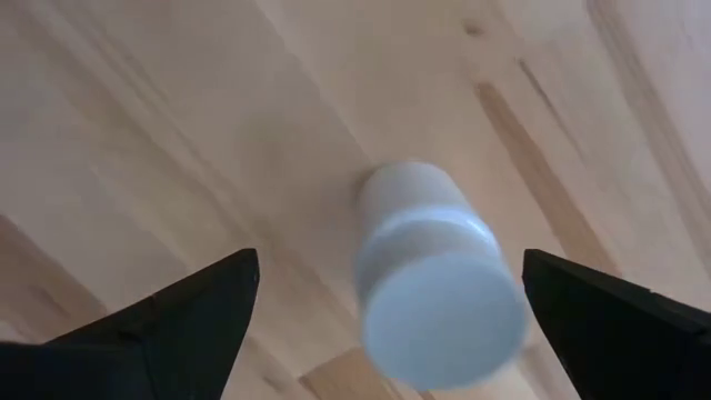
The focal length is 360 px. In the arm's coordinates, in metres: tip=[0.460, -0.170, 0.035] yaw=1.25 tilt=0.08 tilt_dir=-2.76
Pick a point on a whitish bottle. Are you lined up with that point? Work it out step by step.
Whitish bottle: at (432, 277)
Spot straight below the gripper: (394, 262)
Error right in the picture ≈ 0.006 m
Error up in the picture ≈ 0.014 m (measured in the arm's xy plane; from this camera angle, the point appears below the landing spot)
Picture right, in the arm's axes = (cos(yaw), sin(yaw)) = (cos(1.25), sin(1.25)) = (0.315, 0.949)
Picture up, in the arm's axes = (-sin(yaw), cos(yaw)) = (-0.949, 0.315)
Move = error right · picture right + error up · picture up = 0.006 · (0.315, 0.949) + 0.014 · (-0.949, 0.315) = (-0.011, 0.010) m
Goal = tip + move = (0.460, -0.170) + (-0.011, 0.010) = (0.449, -0.160) m
Length of the move = √((-0.011)² + 0.010²) = 0.015 m
Lined up (within 0.02 m)? 0.015 < 0.02, so yes
